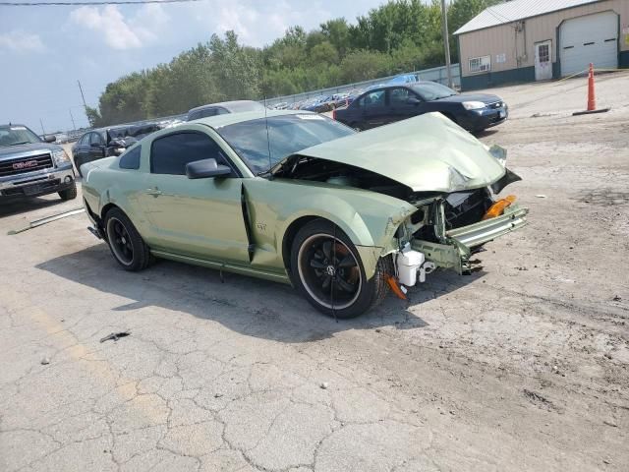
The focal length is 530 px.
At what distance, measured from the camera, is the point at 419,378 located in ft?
10.5

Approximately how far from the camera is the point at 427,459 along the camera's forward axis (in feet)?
8.26

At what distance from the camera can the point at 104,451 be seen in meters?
2.94

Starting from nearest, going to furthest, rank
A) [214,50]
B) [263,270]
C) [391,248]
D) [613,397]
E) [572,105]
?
[613,397]
[391,248]
[263,270]
[572,105]
[214,50]

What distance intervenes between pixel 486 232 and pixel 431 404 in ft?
5.45

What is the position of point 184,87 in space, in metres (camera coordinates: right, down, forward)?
(-17.96, -20.54, 73.00)

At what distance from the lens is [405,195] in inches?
156

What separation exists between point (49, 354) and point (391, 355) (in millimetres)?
2775

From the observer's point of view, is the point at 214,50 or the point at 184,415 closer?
the point at 184,415

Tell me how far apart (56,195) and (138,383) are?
12.2m

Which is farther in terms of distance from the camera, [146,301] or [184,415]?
[146,301]

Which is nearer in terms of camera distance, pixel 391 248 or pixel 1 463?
pixel 1 463

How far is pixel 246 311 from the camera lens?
4559mm

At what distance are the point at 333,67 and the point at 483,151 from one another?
68619mm

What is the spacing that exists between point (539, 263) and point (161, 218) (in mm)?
3640

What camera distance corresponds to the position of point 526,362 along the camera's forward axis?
3.20 m

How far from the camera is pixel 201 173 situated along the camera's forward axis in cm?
433

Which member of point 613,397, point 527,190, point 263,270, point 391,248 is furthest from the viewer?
point 527,190

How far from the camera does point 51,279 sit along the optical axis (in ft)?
21.1

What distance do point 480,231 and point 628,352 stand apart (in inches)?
51.7

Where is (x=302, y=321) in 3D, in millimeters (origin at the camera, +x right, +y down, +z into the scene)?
(-97, 674, 4195)

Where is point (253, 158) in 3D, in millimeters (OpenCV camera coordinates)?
(-542, -680, 4668)

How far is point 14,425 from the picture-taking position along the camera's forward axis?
3.35m
